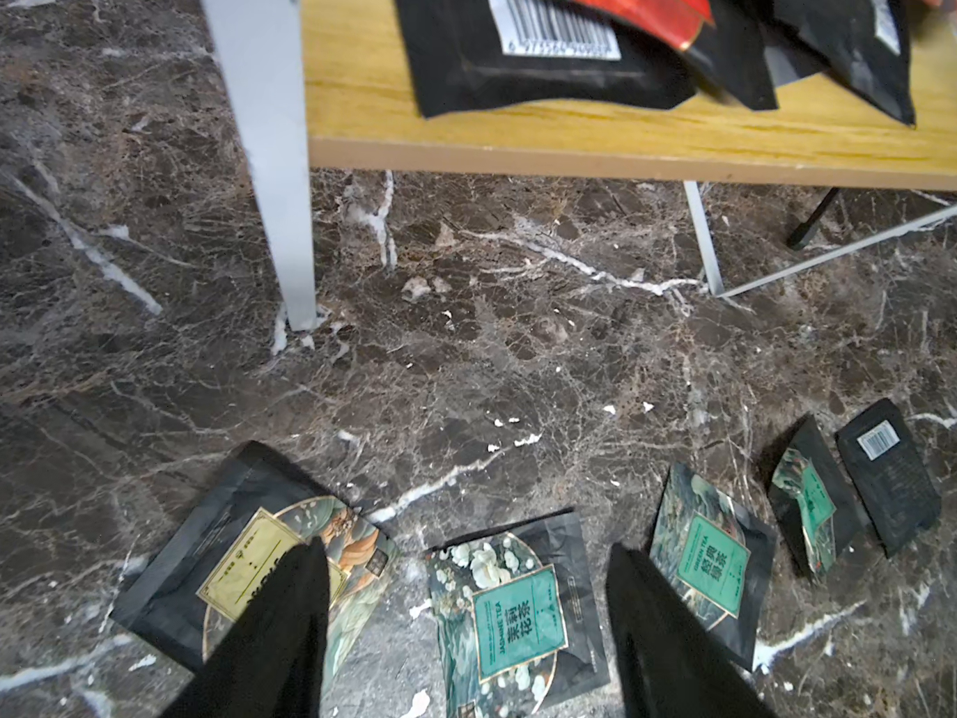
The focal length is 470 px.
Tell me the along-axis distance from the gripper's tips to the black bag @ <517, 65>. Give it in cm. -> 6.1 centimetres
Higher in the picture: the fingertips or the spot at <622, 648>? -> The fingertips
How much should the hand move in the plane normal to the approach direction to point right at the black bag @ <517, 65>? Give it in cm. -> 0.7 centimetres right, 8.5 centimetres up
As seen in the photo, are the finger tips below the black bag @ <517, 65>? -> Yep
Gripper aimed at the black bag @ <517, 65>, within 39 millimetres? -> Nope
